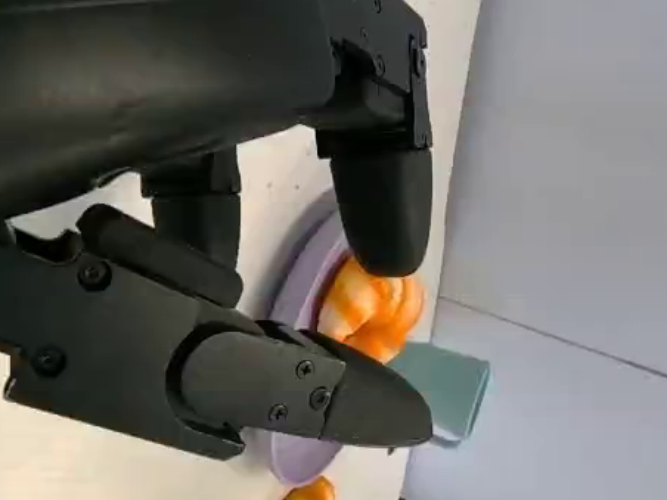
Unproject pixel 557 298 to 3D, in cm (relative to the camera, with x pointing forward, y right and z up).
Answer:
(62.3, 24.1, -5.3)

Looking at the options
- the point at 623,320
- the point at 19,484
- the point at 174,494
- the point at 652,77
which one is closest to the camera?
the point at 19,484

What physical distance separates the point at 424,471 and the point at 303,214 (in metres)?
0.626

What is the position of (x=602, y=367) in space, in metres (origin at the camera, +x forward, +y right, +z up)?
(0.623, 0.292, -0.129)

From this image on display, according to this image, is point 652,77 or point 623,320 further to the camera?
point 623,320

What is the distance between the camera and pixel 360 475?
618 mm

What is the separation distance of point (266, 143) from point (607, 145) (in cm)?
39.4

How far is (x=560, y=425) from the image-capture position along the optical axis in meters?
0.681

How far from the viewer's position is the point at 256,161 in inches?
10.73

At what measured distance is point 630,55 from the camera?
504mm

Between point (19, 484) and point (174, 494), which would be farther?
point (174, 494)

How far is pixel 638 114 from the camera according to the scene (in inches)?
20.29

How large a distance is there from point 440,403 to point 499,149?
265 millimetres

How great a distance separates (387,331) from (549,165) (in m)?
0.281

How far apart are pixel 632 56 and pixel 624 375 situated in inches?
12.90

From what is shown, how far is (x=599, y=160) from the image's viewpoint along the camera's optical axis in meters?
0.548

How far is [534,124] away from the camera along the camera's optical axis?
57.2cm

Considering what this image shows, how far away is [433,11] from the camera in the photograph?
1.467 feet

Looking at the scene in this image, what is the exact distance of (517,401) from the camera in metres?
0.703

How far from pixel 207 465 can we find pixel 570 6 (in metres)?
0.485

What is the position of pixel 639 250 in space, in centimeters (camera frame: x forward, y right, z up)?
(55.7, 29.7, 0.0)

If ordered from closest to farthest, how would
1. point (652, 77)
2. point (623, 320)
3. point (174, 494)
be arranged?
point (174, 494) < point (652, 77) < point (623, 320)
